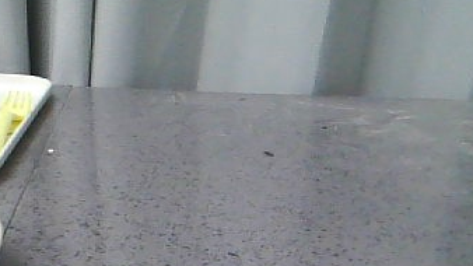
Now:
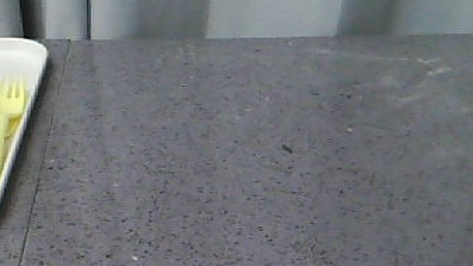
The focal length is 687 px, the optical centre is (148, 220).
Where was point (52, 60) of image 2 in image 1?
[55, 95]
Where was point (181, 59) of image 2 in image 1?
[172, 101]
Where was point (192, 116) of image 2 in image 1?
[181, 132]
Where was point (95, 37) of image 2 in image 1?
[95, 85]
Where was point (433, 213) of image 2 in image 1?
[402, 194]
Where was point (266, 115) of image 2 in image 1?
[249, 134]
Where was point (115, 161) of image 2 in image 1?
[109, 153]
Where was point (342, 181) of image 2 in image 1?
[318, 173]
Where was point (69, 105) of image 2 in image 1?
[68, 120]
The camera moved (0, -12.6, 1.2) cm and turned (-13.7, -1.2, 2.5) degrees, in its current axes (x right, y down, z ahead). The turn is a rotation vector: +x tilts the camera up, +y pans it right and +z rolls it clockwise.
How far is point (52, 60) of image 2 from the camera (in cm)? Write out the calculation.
Same point in image 1: (55, 95)
Lens distortion: small
With the camera's turn undone = (55, 95) rotated by (13.7, 1.2, -2.5) degrees = (54, -81)
Disparity in y = -81 - 60 = -141 px
Pixels from centre = -81 - 220 = -301 px
Depth = (focal length * move down - pixels from centre * move ahead) / disparity = (687 * (-12.6) - (-301) * 1.2) / (-141) = (-8656.2 - (-361.2)) / (-141) = -8295 / (-141) = 58.8 cm
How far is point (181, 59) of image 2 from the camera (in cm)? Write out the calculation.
Same point in image 1: (172, 101)
Lens distortion: small
With the camera's turn undone = (172, 101) rotated by (13.7, 1.2, -2.5) degrees = (179, -81)
Disparity in y = -81 - 59 = -140 px
Pixels from centre = -81 - 220 = -301 px
Depth = (focal length * move down - pixels from centre * move ahead) / disparity = (687 * (-12.6) - (-301) * 1.2) / (-140) = (-8656.2 - (-361.2)) / (-140) = -8295 / (-140) = 59.2 cm
